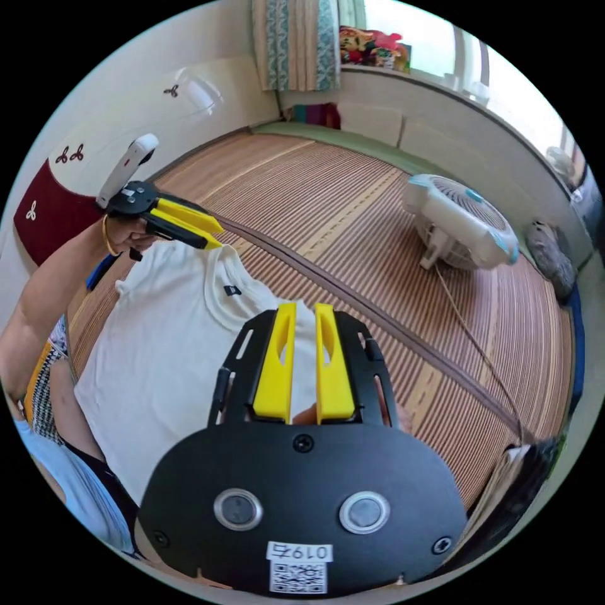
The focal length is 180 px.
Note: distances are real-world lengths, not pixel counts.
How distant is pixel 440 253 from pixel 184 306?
0.601 m

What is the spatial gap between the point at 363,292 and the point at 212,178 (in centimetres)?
82.1

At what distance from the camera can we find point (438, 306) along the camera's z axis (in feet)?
1.134

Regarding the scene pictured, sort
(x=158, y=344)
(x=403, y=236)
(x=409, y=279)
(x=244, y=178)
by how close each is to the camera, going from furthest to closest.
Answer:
(x=244, y=178) > (x=403, y=236) > (x=409, y=279) > (x=158, y=344)

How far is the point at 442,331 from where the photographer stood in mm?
318

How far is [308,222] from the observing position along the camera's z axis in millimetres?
441

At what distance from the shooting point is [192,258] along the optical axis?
1.269 ft

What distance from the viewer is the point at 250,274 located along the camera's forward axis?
373 millimetres

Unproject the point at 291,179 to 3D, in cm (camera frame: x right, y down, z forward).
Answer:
(-4.9, -47.7, 55.0)

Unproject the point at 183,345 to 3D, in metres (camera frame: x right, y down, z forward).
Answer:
(-0.245, 0.073, 0.306)

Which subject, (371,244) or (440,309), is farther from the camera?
(371,244)

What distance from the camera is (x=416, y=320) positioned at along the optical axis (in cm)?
33.3

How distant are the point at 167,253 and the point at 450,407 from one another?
0.792 m

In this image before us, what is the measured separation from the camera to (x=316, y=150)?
692 mm

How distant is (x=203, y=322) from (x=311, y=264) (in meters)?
0.259

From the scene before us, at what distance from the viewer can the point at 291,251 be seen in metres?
0.396

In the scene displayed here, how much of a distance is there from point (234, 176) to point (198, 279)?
1.813 feet

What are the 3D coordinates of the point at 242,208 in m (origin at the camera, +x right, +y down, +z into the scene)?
(-0.194, -0.316, 0.484)

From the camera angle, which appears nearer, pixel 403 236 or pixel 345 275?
pixel 345 275

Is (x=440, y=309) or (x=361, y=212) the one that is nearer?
(x=440, y=309)

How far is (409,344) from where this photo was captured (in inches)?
12.20

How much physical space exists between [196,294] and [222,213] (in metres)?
0.304

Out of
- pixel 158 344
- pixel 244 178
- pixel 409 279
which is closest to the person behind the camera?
pixel 158 344
